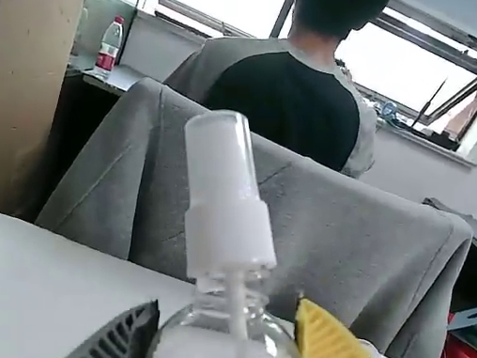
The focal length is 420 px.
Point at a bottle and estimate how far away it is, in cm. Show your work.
Pixel: (114, 36)
Opposite edges: (100, 77), (120, 16)
Apparent span = √((120 − 100)² + (77 − 16)²) = 64 px
Actual span ≈ 20.9 cm
Depth = focal length × actual span / apparent span = 420 × 20.9 / 64 = 137.2 cm
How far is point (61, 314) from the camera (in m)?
0.38
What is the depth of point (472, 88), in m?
2.14
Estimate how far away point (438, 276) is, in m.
0.54
